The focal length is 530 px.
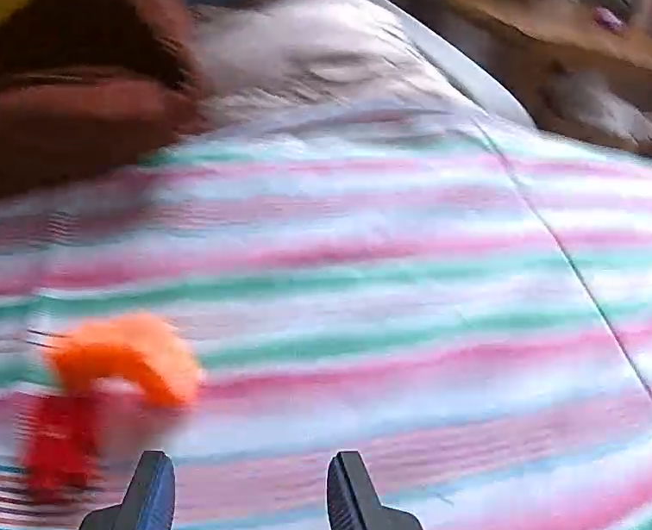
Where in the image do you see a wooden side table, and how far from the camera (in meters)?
[563,24], 0.795 meters

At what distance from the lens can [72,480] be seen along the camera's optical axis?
17.7 cm

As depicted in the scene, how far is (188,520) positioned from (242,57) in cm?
47.9

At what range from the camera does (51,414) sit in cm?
19.3

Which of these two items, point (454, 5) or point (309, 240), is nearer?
point (309, 240)

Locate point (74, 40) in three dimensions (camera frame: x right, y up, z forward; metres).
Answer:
(-0.214, 0.208, 0.405)

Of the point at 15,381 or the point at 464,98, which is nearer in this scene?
the point at 15,381

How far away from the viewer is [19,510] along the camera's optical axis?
169 mm

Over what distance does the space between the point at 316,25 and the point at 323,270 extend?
0.368 meters

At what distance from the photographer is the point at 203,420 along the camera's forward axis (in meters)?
0.215

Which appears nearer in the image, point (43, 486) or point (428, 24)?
point (43, 486)

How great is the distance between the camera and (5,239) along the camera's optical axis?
0.292 m

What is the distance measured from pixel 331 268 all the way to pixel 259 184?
0.298ft

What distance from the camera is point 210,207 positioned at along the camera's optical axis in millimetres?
327

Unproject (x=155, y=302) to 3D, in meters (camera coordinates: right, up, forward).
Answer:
(-0.088, -0.019, 0.264)

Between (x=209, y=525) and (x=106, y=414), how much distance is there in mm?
70

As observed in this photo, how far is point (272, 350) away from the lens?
24.7 centimetres

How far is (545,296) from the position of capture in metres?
0.293
